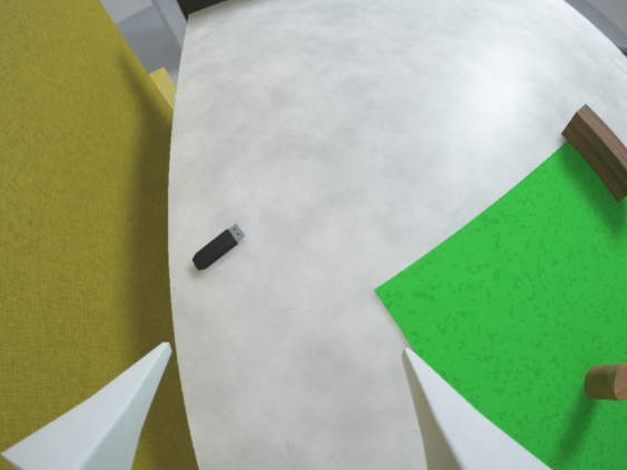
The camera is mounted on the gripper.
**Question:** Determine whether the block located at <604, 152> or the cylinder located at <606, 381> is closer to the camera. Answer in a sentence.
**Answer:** Between the block located at <604, 152> and the cylinder located at <606, 381>, the lens is nearest to the cylinder.

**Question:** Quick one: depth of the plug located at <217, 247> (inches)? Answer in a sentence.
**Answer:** Looking through the camera, the plug located at <217, 247> is about 10 in away.

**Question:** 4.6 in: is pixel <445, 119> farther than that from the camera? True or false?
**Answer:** true

